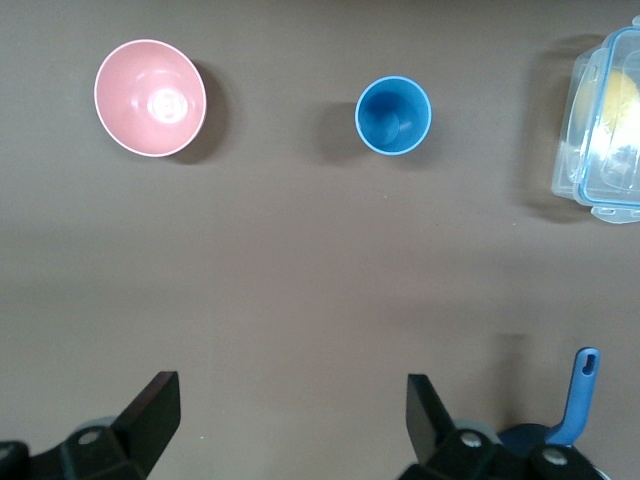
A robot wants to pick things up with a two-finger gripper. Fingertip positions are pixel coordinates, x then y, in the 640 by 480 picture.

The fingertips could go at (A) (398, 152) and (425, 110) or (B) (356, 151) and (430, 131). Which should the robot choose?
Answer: B

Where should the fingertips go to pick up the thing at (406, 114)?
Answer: [[389, 162], [434, 99]]

